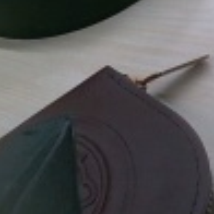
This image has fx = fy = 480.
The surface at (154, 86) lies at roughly 20.5cm from the camera.
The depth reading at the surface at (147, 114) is 16.3cm.
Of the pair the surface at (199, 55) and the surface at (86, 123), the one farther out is the surface at (199, 55).
